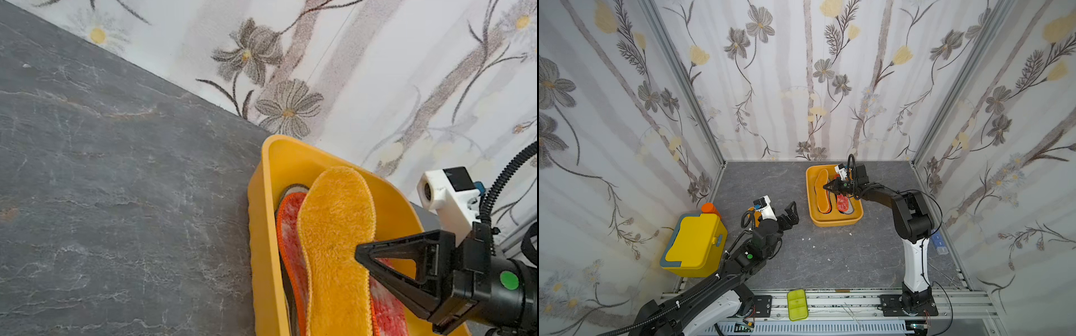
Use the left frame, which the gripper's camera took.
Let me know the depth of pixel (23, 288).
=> The camera is 28.0 centimetres from pixel (23, 288).
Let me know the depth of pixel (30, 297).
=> The camera is 27.9 centimetres from pixel (30, 297).
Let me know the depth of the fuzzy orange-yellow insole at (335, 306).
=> The camera is 34.6 centimetres from the fuzzy orange-yellow insole at (335, 306).
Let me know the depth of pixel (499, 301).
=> The camera is 29.3 centimetres from pixel (499, 301).
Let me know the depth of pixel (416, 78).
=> The camera is 60.2 centimetres from pixel (416, 78).
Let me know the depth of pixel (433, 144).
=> The camera is 67.9 centimetres from pixel (433, 144).
